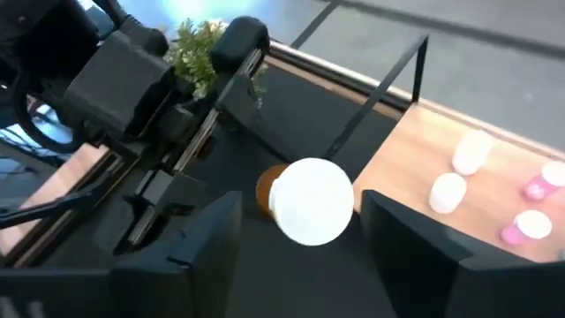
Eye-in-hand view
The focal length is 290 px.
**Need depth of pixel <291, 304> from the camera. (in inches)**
16.4 in.

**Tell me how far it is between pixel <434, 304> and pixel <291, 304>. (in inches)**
15.5 in.

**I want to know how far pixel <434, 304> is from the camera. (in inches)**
2.6 in.

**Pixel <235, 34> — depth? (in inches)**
7.9 in.

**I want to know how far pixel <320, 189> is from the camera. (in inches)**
5.6 in.

